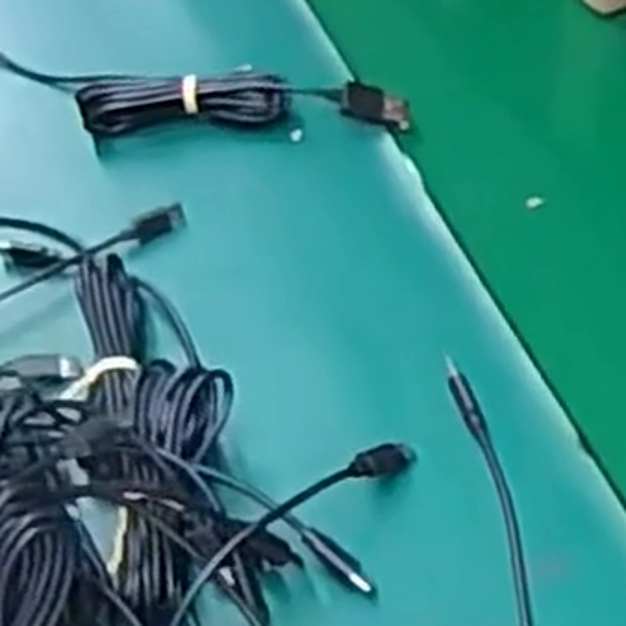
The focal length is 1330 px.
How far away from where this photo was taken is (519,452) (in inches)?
17.58

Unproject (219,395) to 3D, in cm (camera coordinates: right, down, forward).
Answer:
(-3.1, 2.7, 43.9)

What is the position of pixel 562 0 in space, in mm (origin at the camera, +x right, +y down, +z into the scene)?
(125, -156, 669)

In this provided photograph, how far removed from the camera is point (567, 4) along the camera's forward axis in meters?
0.666

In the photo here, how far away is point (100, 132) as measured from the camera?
57.8 centimetres

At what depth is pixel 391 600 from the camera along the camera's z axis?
43.3cm

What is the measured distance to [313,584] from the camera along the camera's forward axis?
420 millimetres

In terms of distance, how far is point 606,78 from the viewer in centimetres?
66.3

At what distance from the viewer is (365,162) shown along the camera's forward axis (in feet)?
1.823

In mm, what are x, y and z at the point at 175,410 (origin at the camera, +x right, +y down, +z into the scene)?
(-46, 33, 442)

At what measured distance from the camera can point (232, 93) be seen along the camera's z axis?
567 mm

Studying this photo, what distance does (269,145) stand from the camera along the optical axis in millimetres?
567
